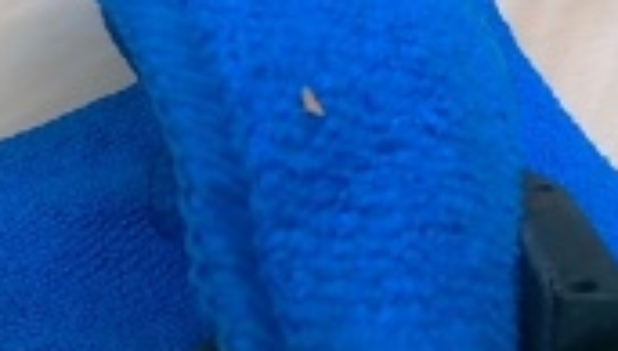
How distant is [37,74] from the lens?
0.170 metres

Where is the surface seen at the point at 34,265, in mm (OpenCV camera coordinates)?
(-42, 14, 122)

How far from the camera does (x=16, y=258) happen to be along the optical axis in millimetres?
123

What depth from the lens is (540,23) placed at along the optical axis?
0.182 metres

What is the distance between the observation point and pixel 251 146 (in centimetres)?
7.8

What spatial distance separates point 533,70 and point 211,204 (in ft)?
0.365

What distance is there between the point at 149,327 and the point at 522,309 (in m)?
0.054

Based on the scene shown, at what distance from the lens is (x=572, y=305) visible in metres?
0.076

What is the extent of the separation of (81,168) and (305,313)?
0.081 metres

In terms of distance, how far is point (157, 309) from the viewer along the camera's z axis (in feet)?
0.377

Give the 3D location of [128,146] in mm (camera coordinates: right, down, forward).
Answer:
(-33, -5, 147)

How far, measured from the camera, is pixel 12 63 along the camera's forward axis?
17.2 centimetres

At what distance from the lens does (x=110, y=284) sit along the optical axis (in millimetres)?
119

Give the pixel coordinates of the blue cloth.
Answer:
[359,204]
